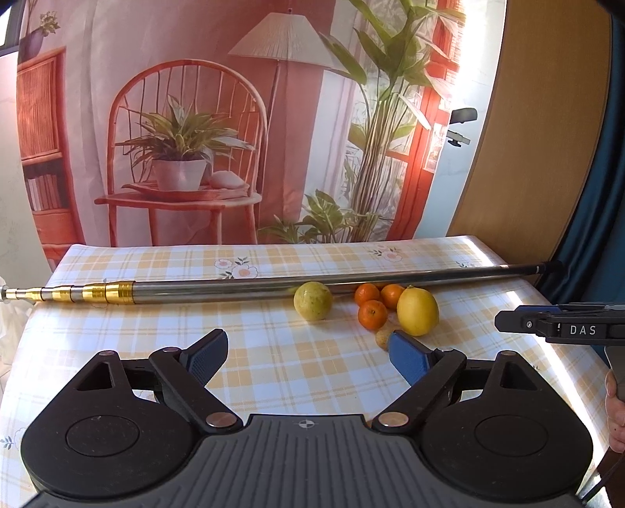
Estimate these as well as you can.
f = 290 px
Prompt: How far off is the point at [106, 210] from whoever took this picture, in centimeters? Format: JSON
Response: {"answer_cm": 65.7}

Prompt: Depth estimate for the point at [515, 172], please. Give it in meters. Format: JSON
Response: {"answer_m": 0.565}

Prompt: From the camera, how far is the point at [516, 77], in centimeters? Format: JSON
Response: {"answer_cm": 45.4}

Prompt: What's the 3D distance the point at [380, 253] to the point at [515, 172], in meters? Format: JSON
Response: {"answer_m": 0.439}

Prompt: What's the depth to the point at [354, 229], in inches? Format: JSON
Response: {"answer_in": 33.4}

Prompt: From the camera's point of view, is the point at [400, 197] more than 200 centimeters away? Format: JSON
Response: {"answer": false}

